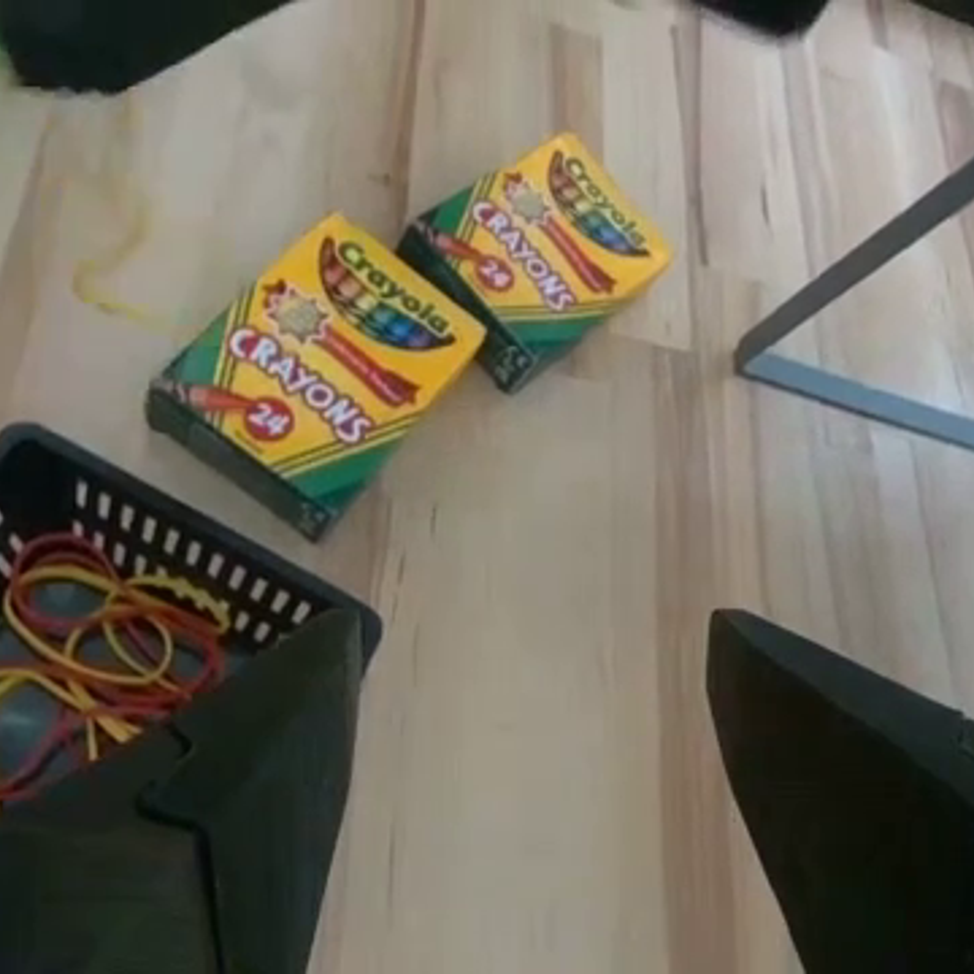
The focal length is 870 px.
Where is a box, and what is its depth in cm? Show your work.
Location: (290, 396)
Opposite edges: (232, 304), (396, 442)
Size in pixels = √((396 − 232)² + (442 − 304)²) = 214 px
True size ≈ 7.3 cm
Distance = focal length × true size / size in pixels = 870 × 7.3 / 214 = 29.7 cm
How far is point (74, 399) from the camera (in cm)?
29.5
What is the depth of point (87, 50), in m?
0.110
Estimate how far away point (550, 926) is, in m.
0.287
